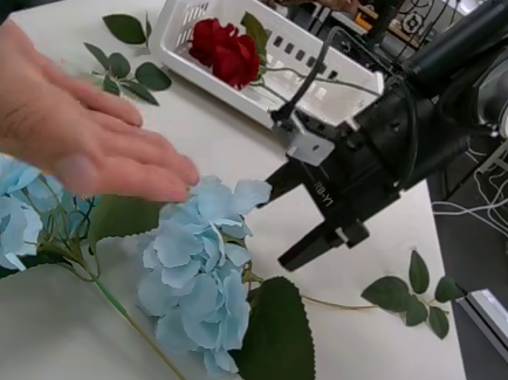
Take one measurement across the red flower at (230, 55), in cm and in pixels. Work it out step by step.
True span ≈ 12.8 cm
Opposite edges: (193, 30), (258, 73)
Span in the image = √((258 − 193)² + (73 − 30)²) = 78 px
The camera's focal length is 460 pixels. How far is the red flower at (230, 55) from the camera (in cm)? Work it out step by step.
Depth = focal length × true span / span in the image = 460 × 12.8 / 78 = 75.5 cm
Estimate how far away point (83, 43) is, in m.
0.67
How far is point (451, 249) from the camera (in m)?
2.73
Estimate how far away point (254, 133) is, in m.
0.72
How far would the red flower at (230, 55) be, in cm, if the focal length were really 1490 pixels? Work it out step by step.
Depth = focal length × true span / span in the image = 1490 × 12.8 / 78 = 244.5 cm
